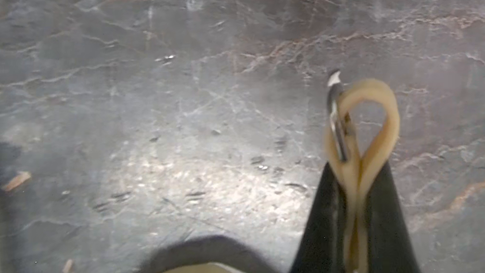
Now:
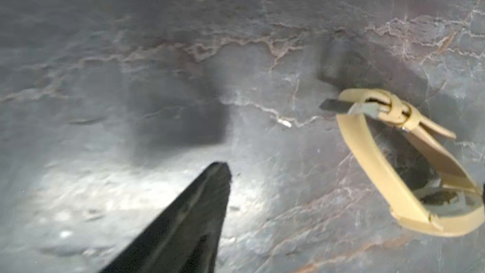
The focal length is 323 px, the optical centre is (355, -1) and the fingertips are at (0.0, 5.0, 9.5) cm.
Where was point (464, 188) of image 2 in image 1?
out of view
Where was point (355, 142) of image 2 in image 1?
out of view
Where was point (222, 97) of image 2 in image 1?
[468, 53]
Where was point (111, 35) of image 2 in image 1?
[429, 8]
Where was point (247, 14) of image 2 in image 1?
out of view
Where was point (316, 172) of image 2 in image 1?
out of view
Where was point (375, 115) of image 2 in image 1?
out of view
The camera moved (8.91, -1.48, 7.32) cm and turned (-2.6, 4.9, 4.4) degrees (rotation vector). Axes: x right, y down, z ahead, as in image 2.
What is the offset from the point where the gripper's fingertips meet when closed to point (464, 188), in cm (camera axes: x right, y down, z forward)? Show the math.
Same point in image 1: out of view, so can't triangulate
Depth by eye ≈ 13.2 cm
Right of the camera ≈ 4.5 cm
Down from the camera ≈ 7.3 cm
From the fingertips = (right, down, depth) - fingertips = (4.5, 7.3, 13.2) - (0.0, 5.0, 9.5) = (4.5, 2.3, 3.7) cm
Between the fingers? no
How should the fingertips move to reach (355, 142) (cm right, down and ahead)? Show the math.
Same point in image 1: out of view, so can't triangulate
Depth by eye ≈ 11.0 cm
Right of the camera ≈ 0.0 cm
Down from the camera ≈ 4.6 cm
From the fingertips = (right, down, depth) - fingertips = (0.0, 4.6, 11.0) - (0.0, 5.0, 9.5) = (0.0, -0.4, 1.5) cm
Between the fingers? no
